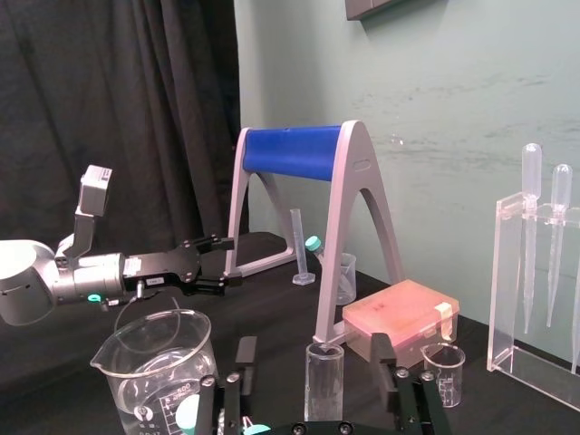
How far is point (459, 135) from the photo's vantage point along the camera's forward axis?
2.304ft

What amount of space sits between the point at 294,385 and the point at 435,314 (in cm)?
18.0

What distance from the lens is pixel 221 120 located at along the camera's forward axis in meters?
1.003

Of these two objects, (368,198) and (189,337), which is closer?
(189,337)

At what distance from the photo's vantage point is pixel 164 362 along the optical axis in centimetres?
32.7

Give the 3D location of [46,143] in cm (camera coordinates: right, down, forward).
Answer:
(-76.4, -24.7, 109.3)

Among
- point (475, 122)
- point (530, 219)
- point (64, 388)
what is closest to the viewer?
point (530, 219)

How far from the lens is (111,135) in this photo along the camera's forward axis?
3.777 feet

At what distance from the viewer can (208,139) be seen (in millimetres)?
980

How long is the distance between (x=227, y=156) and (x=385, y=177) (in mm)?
446

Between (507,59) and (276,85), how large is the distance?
0.786 m

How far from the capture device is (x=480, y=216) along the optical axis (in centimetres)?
70.6

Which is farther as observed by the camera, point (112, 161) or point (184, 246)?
point (112, 161)

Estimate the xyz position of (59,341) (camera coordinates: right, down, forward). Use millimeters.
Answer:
(-362, 182, 546)

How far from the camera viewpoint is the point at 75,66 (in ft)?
3.531

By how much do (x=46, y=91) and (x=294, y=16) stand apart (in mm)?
777

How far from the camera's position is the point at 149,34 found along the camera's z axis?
1.002m
